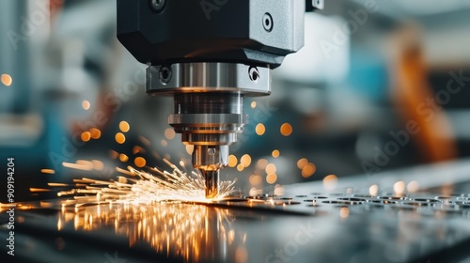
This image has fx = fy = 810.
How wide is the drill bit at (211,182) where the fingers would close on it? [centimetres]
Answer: 1.0
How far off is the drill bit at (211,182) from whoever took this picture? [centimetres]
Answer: 68.8
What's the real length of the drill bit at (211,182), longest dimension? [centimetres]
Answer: 2.4
